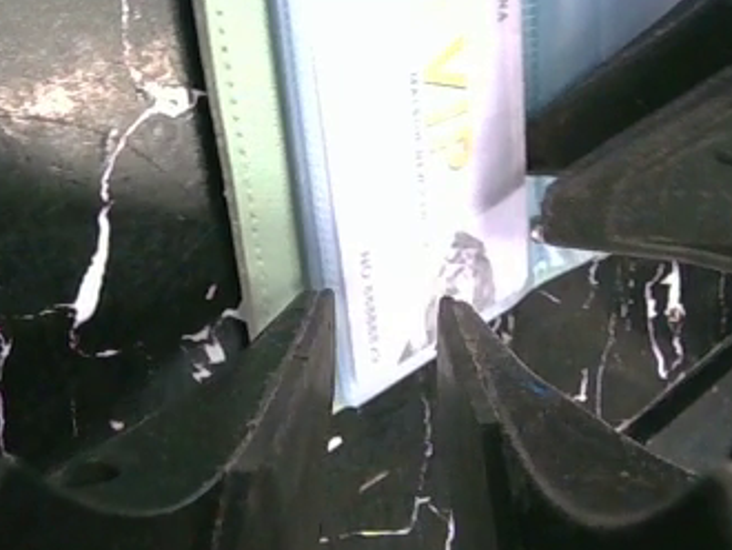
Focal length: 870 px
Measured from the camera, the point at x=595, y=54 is 19.1 centimetres away.
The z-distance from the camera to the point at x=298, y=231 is 15.9 centimetres.
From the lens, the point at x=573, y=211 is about 16.5 centimetres away.
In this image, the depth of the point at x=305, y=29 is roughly 14.1 centimetres.
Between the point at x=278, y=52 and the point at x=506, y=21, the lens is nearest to the point at x=278, y=52.
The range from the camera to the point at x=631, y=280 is 25.7 centimetres.
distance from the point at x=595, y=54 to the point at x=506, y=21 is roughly 3.0 centimetres
